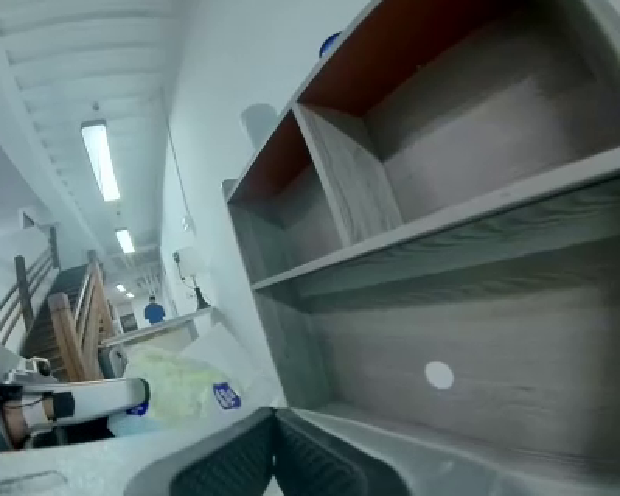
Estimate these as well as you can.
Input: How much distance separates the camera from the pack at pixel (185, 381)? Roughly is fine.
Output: 156mm
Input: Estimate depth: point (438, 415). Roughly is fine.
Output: 317mm
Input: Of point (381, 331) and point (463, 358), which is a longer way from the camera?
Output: point (381, 331)
